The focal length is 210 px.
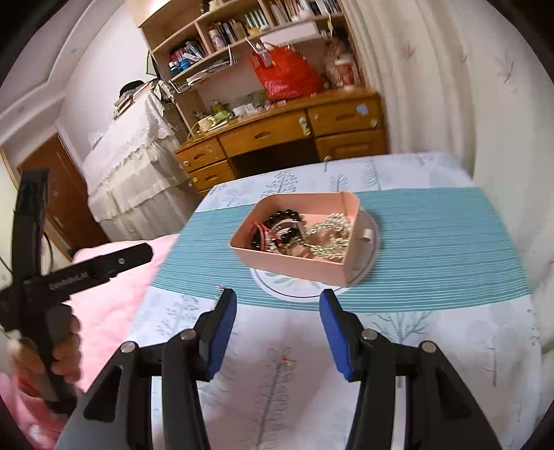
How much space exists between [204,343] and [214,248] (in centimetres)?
34.0

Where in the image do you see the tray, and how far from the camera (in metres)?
(294, 267), 0.263 metres

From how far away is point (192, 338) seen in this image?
71 mm

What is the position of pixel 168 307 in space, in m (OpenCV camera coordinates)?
(-0.193, 0.122, 0.326)

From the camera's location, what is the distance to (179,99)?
3.647ft

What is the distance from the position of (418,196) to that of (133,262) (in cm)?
40.8

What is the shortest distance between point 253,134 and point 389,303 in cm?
101.2

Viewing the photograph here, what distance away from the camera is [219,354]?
0.241ft

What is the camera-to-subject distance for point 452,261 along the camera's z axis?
0.20 m

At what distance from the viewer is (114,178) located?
132.9 centimetres

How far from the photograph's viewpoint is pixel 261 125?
938mm

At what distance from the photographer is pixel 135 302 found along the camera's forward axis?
56.5 centimetres

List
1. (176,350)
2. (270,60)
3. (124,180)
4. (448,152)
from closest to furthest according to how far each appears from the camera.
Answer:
1. (176,350)
2. (448,152)
3. (270,60)
4. (124,180)

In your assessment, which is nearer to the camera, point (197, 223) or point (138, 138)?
point (197, 223)

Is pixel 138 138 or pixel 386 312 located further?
pixel 138 138

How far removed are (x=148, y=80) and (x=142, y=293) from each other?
142.7 centimetres

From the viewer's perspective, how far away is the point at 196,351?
2.68 inches

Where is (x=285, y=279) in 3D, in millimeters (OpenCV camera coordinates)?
(10, 56, 289)
